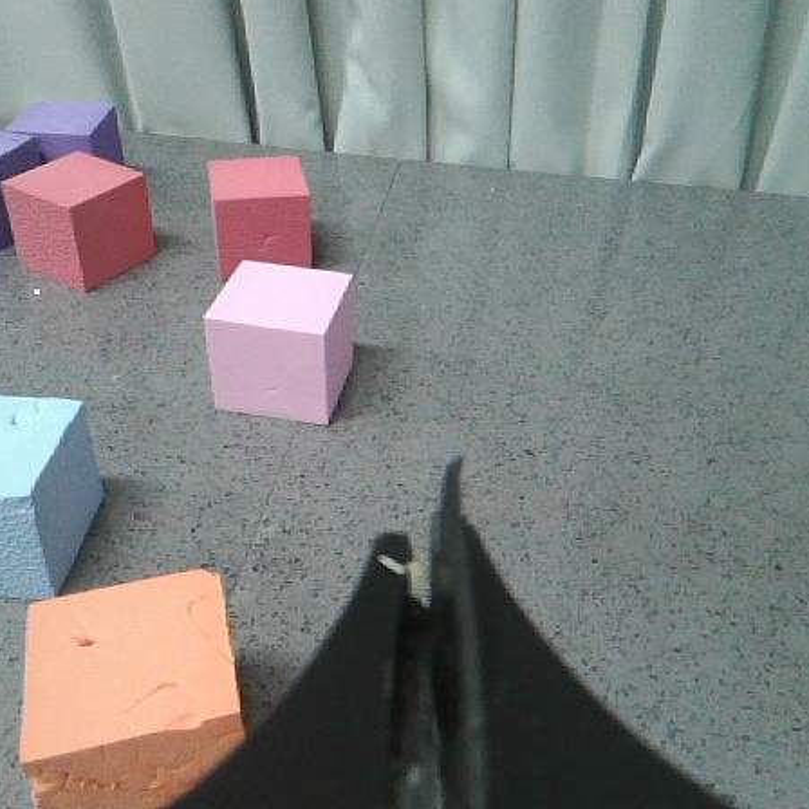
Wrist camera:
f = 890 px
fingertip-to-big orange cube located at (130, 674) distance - 20.0 centimetres
